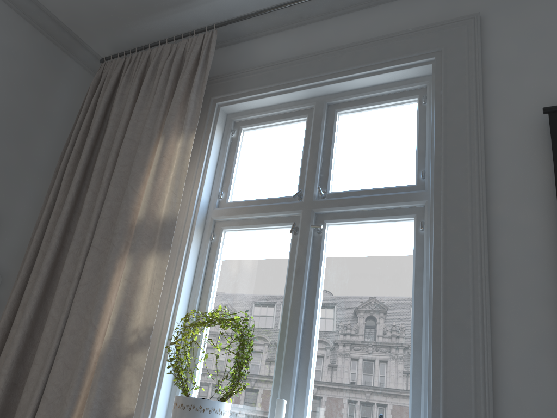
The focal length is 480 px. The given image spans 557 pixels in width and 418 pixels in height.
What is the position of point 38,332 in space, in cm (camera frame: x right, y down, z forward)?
(-103, 49, 208)

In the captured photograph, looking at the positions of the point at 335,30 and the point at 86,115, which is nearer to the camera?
the point at 335,30

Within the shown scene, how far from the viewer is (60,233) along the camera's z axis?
219cm

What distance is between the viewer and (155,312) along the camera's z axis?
184 centimetres

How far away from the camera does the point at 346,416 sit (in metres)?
1.70

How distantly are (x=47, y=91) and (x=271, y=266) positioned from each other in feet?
5.61

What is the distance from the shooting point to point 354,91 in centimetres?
219

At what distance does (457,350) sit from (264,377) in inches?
30.0

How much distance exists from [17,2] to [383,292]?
7.84 feet

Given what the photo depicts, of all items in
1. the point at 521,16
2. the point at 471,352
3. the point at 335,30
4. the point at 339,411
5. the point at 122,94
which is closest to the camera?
the point at 471,352

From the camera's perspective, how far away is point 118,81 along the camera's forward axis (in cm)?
261

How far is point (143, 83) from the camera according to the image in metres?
2.40

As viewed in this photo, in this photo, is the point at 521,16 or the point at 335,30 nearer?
the point at 521,16

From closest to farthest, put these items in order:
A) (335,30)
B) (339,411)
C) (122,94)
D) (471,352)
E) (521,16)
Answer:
1. (471,352)
2. (339,411)
3. (521,16)
4. (335,30)
5. (122,94)

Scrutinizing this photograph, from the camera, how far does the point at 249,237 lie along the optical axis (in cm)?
220

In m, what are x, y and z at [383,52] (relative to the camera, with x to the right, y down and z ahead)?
(0.45, -0.71, 2.09)

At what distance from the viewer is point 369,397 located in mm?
1687

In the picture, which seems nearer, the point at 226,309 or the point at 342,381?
the point at 342,381

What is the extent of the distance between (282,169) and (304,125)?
0.24 meters

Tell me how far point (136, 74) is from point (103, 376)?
1529 mm

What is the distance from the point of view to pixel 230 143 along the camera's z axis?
2.46 metres

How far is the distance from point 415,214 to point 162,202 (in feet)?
3.43

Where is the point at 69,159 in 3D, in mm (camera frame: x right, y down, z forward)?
(-1050, -295, 2428)
